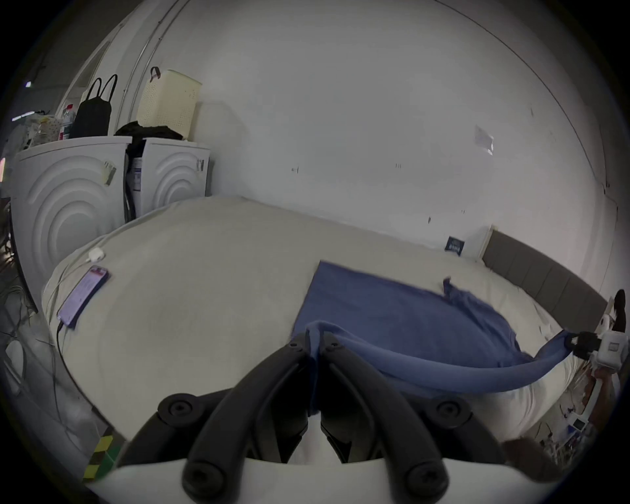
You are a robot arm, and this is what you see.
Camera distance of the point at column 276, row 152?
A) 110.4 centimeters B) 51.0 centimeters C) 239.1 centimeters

A) 110.4 centimeters

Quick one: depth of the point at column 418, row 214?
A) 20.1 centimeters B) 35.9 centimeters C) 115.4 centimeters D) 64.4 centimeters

C) 115.4 centimeters

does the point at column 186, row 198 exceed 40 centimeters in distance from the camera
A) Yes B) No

A) Yes

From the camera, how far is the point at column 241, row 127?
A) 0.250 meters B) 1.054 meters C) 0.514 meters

B) 1.054 meters

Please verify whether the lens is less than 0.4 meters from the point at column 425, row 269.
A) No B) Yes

A) No

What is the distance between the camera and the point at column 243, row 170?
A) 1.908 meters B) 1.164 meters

B) 1.164 meters

